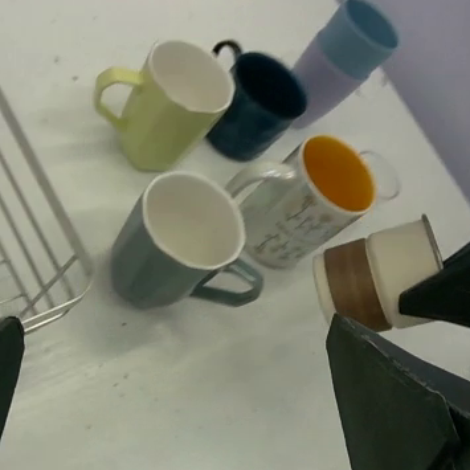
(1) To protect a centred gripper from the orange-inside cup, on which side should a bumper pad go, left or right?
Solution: Right
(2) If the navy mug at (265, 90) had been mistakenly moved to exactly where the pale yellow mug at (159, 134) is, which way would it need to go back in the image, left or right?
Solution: Right
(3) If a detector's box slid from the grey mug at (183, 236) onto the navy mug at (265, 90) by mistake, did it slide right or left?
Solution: Right
